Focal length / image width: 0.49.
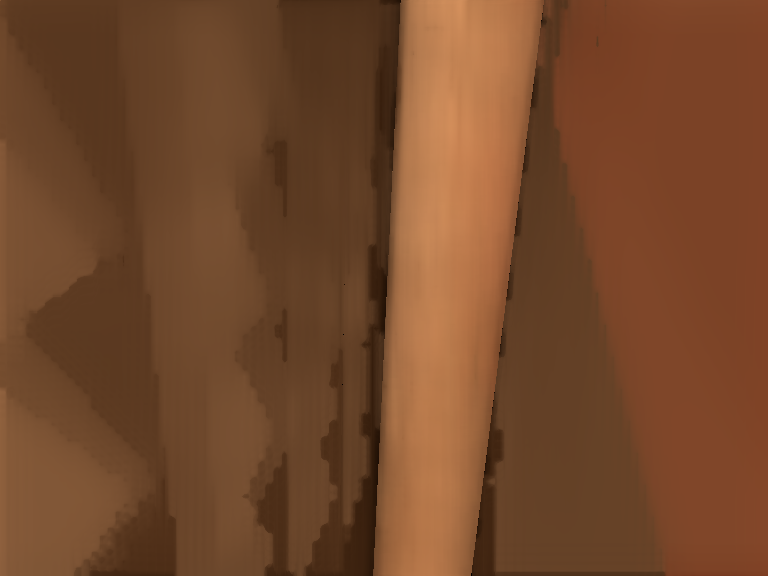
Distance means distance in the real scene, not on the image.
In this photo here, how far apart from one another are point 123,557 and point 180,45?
13.8cm

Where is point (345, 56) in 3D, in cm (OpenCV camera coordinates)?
(-2.0, -12.2, 20.4)

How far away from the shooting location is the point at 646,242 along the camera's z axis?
0.120ft

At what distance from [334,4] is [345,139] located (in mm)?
61

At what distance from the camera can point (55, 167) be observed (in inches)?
3.05

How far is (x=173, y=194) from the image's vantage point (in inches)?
4.19

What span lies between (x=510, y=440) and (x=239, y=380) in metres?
0.10

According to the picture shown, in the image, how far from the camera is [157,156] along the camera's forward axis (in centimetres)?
10.0

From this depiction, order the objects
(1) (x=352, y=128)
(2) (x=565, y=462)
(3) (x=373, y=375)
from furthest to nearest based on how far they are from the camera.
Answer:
1. (3) (x=373, y=375)
2. (1) (x=352, y=128)
3. (2) (x=565, y=462)

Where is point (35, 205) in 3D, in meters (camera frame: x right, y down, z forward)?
(-0.068, -0.016, 0.075)

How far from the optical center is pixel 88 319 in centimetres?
8.7

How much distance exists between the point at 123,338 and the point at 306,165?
0.11 m

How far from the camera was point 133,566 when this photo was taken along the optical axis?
4.22 inches

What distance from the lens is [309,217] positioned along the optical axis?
185mm

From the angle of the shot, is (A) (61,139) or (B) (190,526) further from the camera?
(B) (190,526)

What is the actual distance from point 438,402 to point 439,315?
82 mm

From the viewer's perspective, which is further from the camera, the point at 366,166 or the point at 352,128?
the point at 366,166

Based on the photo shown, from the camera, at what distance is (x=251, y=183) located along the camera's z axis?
139mm

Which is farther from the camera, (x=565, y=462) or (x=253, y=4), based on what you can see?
(x=253, y=4)

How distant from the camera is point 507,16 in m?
0.27

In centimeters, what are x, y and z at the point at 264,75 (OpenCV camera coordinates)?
(-4.3, -7.7, 13.9)

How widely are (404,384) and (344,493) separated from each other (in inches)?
4.14

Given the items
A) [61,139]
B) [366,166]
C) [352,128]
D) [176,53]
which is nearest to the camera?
[61,139]
